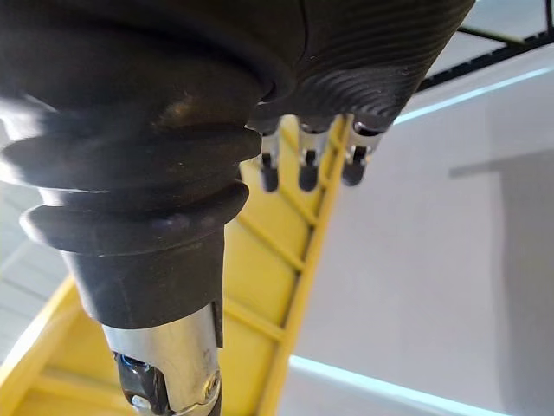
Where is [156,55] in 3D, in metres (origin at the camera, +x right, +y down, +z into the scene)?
(-0.019, -0.027, 0.044)

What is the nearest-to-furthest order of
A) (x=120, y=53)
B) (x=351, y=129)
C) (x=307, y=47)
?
1. (x=120, y=53)
2. (x=307, y=47)
3. (x=351, y=129)

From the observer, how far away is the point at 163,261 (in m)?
0.071

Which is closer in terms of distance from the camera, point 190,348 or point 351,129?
point 190,348

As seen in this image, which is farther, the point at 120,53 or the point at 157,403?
the point at 157,403

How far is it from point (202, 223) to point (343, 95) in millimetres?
65

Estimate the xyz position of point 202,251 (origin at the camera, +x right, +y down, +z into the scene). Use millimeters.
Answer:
(-20, 10, 76)

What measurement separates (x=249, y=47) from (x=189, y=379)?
0.099 metres

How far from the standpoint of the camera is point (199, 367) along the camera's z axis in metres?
0.090

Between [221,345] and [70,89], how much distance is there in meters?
0.087

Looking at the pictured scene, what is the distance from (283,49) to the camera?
60 mm

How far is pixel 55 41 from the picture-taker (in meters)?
0.036

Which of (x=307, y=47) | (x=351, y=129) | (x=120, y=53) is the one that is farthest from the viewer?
(x=351, y=129)

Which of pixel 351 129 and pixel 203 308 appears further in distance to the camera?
pixel 351 129

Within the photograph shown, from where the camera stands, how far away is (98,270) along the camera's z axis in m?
0.069

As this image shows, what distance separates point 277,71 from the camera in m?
0.065

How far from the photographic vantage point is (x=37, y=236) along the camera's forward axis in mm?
58

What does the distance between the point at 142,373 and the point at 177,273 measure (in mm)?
40

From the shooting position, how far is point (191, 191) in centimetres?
6.3

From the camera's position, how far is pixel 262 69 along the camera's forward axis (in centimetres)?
6.2

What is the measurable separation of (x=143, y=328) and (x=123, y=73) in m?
0.069

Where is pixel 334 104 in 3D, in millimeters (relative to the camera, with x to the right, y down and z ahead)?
(23, -41, 95)

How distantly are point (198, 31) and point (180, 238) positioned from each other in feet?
0.137
